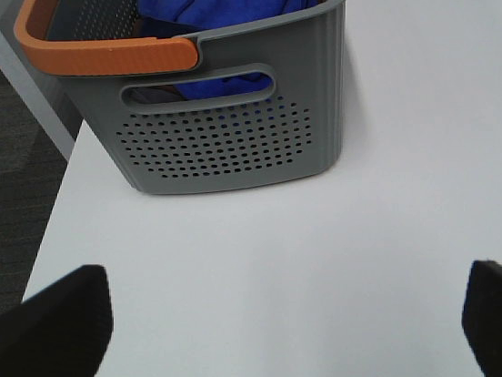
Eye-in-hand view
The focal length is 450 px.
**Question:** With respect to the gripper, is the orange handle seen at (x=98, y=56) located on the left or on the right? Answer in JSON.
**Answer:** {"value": "left"}

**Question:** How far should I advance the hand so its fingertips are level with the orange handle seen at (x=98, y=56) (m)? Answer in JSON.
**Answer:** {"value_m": 0.223}

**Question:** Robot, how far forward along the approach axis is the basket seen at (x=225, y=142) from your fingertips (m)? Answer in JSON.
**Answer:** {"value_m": 0.282}

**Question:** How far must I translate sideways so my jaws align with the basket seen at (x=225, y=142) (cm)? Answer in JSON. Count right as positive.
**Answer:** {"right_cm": -5.1}

